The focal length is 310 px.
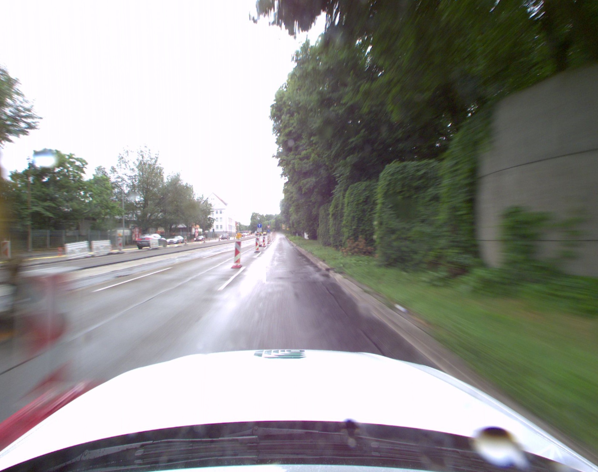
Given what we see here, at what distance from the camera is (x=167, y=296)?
761 centimetres

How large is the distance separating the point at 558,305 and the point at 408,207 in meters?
8.60

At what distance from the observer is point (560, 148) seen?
236 inches

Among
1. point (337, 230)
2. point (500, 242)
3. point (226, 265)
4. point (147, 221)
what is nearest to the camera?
point (500, 242)

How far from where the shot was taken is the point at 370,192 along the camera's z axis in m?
18.1

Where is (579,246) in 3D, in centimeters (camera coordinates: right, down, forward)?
(486, 17, 586)

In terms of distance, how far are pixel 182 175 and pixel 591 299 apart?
210 feet

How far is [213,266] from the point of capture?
46.9ft

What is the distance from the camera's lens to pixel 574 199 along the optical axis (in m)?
5.88

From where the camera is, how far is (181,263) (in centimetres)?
1627

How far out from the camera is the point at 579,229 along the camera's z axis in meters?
5.84

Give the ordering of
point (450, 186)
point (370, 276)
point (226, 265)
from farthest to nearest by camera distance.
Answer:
point (226, 265) > point (370, 276) > point (450, 186)

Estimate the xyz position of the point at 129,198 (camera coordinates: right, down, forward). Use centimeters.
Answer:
(-3133, -675, 5444)

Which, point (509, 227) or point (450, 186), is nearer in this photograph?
point (509, 227)

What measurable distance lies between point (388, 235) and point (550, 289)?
757 cm

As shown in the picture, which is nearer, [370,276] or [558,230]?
[558,230]

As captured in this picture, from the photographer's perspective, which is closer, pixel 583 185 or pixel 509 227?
pixel 583 185

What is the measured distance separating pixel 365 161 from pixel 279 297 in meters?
13.9

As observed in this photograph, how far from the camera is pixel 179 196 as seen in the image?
2482 inches

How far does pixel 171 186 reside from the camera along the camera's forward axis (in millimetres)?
61080

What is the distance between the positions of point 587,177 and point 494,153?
6.02 ft

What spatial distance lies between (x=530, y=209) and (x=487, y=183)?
4.21ft

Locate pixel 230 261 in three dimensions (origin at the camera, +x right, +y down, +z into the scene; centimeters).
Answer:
(-400, 143, 1748)
